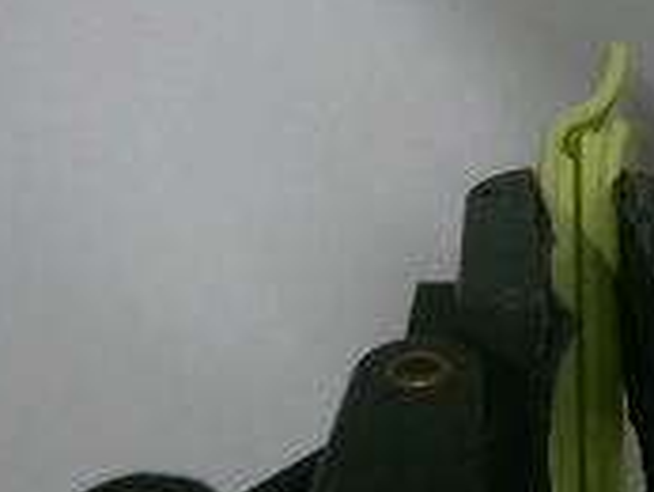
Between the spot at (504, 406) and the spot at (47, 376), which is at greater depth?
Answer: spot at (47, 376)
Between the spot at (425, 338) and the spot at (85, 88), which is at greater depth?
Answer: spot at (85, 88)
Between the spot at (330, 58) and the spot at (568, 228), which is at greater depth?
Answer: spot at (330, 58)
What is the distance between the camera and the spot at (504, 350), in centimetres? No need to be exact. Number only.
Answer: 7
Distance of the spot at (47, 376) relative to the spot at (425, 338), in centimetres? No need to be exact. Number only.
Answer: 8
